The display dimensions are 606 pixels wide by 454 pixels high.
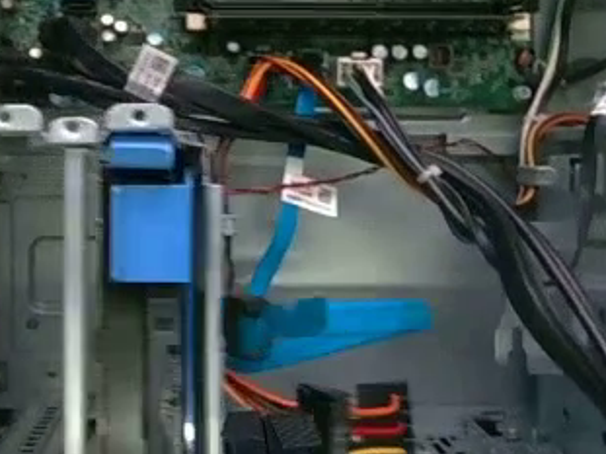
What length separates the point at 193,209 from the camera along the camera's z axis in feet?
0.695

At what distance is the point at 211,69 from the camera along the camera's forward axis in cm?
34.1

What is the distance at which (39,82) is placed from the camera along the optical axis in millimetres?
288

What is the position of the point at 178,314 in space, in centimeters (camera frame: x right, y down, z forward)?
(-3.4, 2.4, 21.3)

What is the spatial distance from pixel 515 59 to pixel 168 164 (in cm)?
21.1

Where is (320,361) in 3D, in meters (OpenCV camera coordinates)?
(0.007, 0.063, 0.376)

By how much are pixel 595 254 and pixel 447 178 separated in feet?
0.371

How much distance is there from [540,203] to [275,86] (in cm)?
12.4

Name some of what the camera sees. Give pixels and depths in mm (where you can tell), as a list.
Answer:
- bright blue carrier [147, 223]: 205 mm
- flat blue disk wire [328, 328]

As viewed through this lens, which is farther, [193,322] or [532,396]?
[532,396]

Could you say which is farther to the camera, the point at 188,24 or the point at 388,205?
the point at 388,205

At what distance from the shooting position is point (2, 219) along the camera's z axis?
34.8 cm

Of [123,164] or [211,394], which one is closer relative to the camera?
[123,164]

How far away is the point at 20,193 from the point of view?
1.143ft

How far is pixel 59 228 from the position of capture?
0.352m

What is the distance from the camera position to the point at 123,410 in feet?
0.698

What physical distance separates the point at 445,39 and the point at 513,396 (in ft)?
0.564

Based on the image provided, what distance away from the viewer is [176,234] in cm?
20.7
